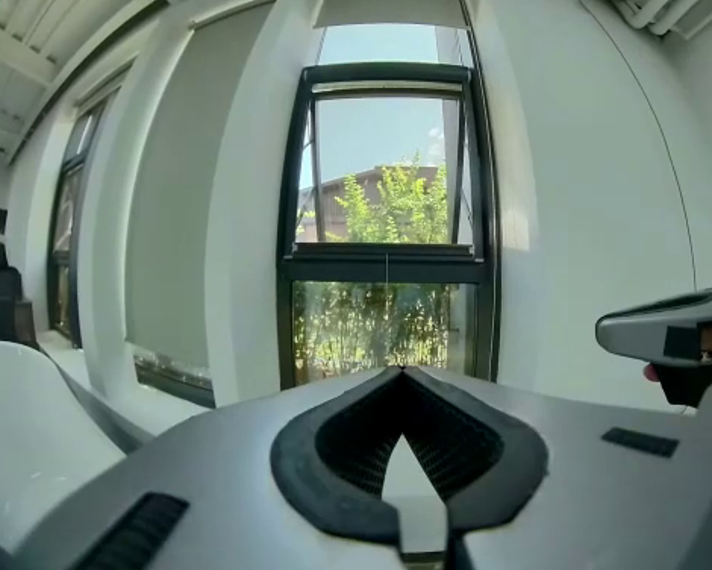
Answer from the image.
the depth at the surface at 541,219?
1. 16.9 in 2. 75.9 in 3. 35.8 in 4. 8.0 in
1
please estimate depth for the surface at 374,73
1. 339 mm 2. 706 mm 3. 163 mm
2
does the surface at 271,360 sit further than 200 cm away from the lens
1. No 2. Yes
1
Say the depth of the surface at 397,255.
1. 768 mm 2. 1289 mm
1
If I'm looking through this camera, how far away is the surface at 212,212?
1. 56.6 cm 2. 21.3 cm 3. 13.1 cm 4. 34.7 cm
1
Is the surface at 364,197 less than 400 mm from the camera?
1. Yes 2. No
2
